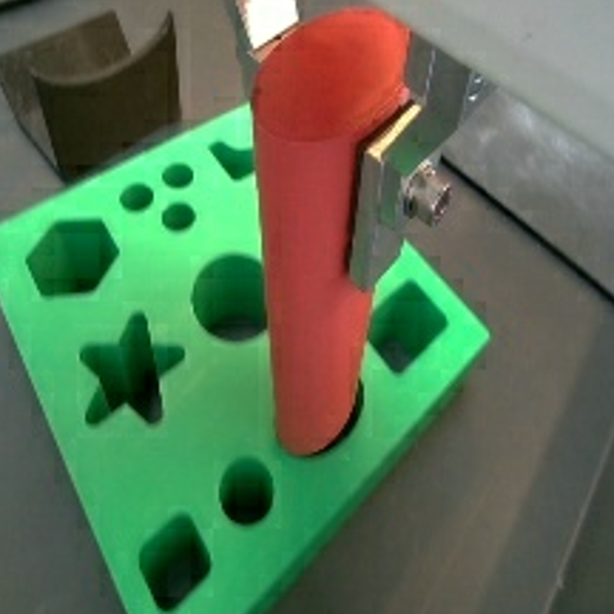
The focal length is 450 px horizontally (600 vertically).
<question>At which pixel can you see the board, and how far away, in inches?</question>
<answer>column 109, row 478, 8.2 in</answer>
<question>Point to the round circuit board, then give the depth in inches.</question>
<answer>No round circuit board in this image</answer>
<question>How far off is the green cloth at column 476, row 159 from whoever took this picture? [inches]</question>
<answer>No green cloth visible</answer>
